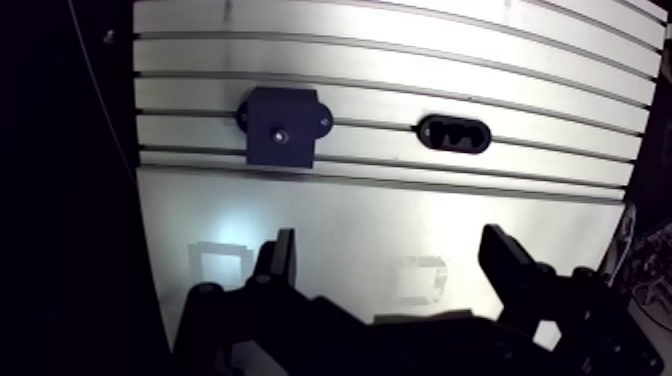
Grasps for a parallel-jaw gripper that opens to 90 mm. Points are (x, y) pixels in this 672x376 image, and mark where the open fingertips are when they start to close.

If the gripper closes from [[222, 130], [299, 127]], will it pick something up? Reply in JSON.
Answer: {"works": false, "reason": "finger_hits_object"}

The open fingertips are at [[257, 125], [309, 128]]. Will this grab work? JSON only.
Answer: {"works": false, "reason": "too_narrow"}

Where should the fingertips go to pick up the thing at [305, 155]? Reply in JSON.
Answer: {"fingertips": [[243, 124], [323, 129]]}

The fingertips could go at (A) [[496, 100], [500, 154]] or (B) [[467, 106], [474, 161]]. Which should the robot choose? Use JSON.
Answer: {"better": "B", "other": "misses"}

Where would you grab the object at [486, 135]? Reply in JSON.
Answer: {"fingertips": [[466, 111], [471, 158]]}

